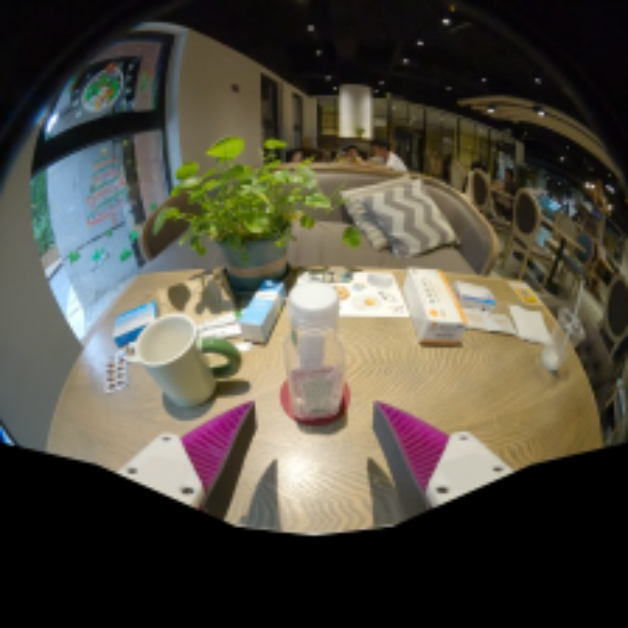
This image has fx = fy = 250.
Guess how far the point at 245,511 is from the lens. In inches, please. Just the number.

7.2

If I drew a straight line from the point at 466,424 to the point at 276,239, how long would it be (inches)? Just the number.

16.3

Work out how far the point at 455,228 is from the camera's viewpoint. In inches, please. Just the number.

44.1

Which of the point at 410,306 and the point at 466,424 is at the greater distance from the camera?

point at 410,306

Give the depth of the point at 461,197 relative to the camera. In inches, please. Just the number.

42.3

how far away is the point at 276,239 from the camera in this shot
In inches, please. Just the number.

16.0

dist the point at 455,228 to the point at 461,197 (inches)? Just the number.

7.7

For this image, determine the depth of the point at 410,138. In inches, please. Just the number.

174.4

